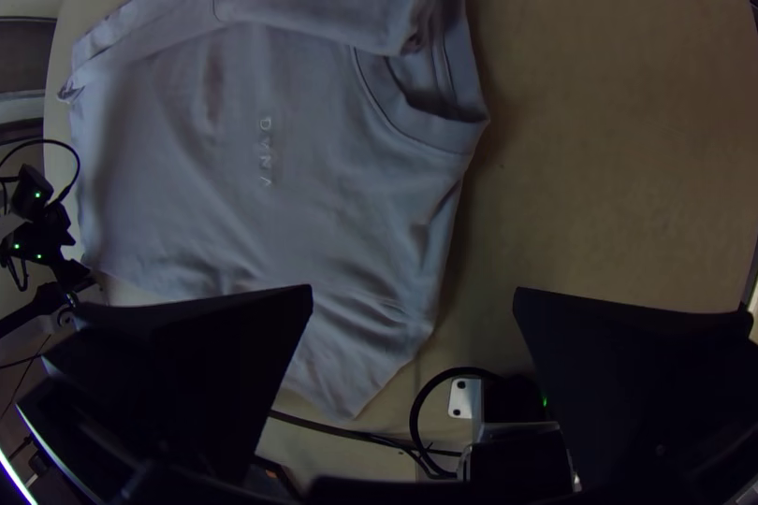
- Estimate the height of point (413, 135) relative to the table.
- 15 millimeters
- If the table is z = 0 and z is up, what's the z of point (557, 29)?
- 0 millimeters
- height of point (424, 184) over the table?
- 16 millimeters
